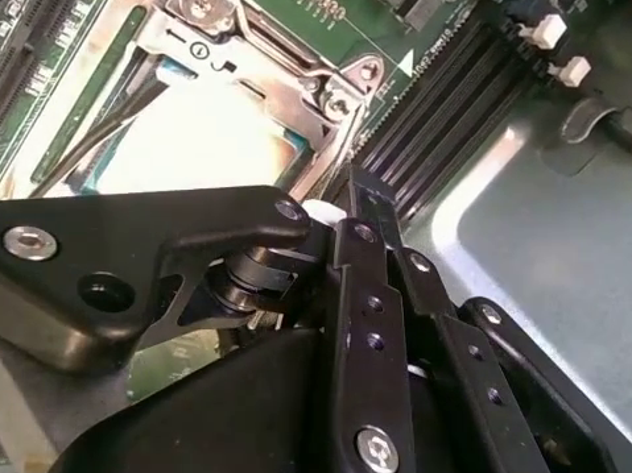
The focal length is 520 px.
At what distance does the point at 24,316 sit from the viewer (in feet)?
0.21

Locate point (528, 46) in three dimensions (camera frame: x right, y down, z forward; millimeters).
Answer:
(62, -55, 146)

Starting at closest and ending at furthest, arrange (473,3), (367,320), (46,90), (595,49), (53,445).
(53,445), (367,320), (46,90), (473,3), (595,49)

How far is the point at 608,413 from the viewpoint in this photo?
138mm

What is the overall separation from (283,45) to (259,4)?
0.44 inches

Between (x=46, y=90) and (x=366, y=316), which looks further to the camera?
(x=46, y=90)

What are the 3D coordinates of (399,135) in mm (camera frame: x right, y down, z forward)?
(26, -32, 163)

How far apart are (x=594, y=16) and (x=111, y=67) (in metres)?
0.15

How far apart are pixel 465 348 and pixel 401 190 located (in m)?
0.10

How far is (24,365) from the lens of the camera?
0.07m

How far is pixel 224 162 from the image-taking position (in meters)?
0.14

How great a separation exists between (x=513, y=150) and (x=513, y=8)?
58 millimetres

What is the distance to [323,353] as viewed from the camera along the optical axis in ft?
0.27

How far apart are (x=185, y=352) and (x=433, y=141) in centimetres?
11.6

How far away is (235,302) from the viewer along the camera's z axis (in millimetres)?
106

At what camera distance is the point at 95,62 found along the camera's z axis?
4.74 inches

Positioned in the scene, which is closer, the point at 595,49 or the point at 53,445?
the point at 53,445

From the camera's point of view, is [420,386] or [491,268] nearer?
[420,386]

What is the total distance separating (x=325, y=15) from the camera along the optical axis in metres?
0.13

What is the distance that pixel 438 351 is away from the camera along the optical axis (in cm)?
9.2

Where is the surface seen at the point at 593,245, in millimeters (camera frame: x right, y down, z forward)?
(85, 3, 156)

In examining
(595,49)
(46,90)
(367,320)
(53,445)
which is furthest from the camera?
(595,49)

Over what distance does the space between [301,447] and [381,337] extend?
24 mm
